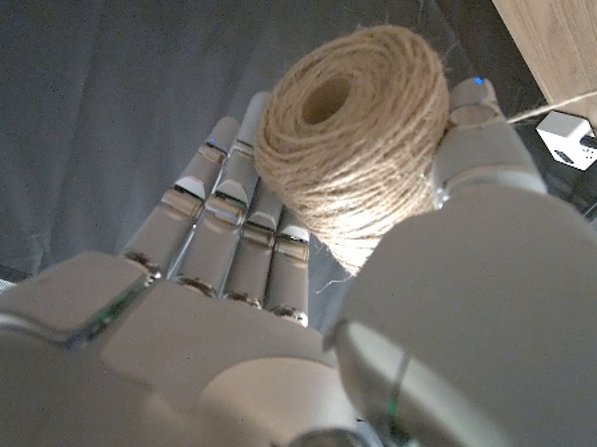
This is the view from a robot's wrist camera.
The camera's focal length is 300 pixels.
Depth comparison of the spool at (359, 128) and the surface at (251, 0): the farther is the surface at (251, 0).
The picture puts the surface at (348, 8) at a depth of 47 centimetres.
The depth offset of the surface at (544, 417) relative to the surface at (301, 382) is -2 centimetres.
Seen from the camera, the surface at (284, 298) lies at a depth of 11 centimetres.
